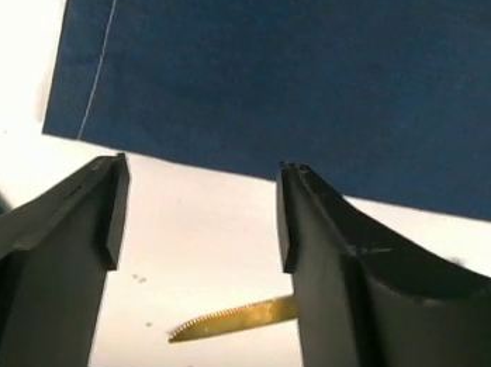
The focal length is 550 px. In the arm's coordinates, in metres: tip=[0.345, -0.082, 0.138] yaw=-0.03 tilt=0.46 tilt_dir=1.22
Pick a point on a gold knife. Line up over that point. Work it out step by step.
Gold knife: at (275, 310)
Going straight down, the gripper lands at: (169, 34)
Offset right in the image ~ 0.061 m
Offset up in the image ~ -0.190 m
Image right, in the arm's axes = (cos(yaw), sin(yaw)) = (cos(-0.03), sin(-0.03)) = (1.000, -0.030)
Image up, in the arm's axes = (-sin(yaw), cos(yaw)) = (0.030, 1.000)
Move = offset right * image right + offset up * image up = 0.061 * (1.000, -0.030) + (-0.190) * (0.030, 1.000) = (0.055, -0.192) m
Goal = tip + move = (0.345, -0.082) + (0.055, -0.192) = (0.400, -0.274) m
Length of the move = sqrt(0.055**2 + (-0.192)**2) = 0.200 m
Already lined up (within 0.02 m)? 0.200 >= 0.02, so no
